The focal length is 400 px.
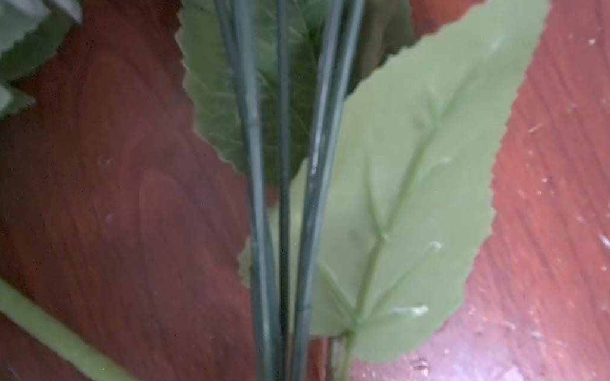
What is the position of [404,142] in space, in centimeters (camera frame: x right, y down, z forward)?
(2.1, -0.9, 8.7)

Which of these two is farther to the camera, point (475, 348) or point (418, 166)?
point (475, 348)

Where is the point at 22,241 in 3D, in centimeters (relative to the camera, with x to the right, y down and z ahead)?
(-8.6, 1.5, 11.7)

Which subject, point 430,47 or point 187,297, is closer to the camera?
point 430,47

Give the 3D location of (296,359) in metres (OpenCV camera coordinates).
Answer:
(-0.002, 0.032, 0.082)

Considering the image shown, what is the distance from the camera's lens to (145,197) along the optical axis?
118 millimetres

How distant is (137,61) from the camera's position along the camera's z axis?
0.393ft

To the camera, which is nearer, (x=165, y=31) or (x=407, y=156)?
(x=407, y=156)

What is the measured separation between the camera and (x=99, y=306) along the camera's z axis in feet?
0.383

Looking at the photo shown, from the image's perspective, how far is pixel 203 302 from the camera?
11.8 cm

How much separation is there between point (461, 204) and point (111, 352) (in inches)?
4.17

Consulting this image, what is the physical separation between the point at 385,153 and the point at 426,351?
0.064 m

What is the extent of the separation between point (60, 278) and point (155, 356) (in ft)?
0.120

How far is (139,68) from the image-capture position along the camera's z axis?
4.72 inches

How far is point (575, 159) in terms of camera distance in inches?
4.91

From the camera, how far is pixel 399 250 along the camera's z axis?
0.096m

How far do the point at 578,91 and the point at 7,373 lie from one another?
0.189 m

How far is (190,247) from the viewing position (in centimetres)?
11.8

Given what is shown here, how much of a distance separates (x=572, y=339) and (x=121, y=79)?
153 millimetres

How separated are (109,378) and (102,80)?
81 millimetres

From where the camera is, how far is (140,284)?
0.118m
